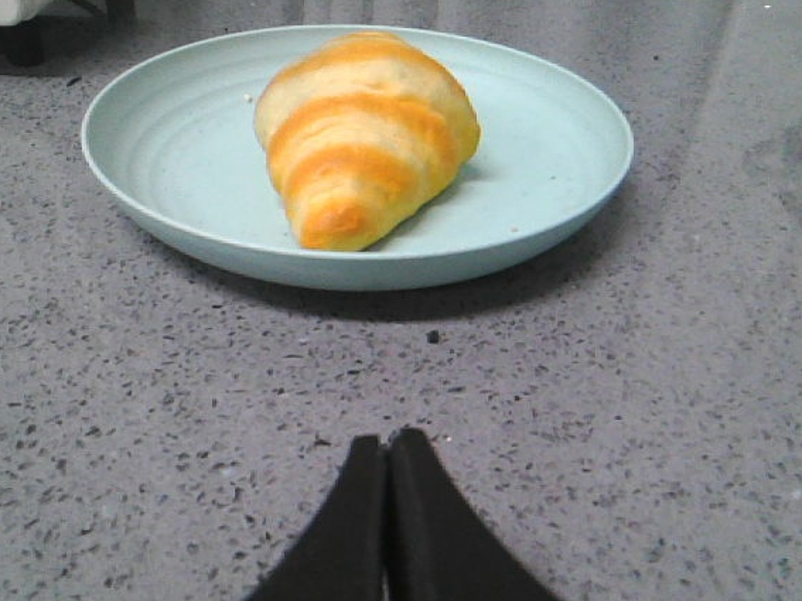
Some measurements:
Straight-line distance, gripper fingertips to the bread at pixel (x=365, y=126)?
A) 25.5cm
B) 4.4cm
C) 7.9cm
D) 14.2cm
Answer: D) 14.2cm
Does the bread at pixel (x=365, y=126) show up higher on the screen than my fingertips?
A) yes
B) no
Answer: A) yes
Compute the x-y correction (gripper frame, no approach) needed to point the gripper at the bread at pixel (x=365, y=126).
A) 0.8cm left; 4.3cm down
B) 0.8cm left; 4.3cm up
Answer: B) 0.8cm left; 4.3cm up
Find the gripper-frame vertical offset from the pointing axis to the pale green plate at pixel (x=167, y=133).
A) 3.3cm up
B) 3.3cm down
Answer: A) 3.3cm up
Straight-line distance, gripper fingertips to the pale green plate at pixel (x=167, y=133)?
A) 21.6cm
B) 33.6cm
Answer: A) 21.6cm
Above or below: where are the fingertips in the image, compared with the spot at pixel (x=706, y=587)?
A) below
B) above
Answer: B) above
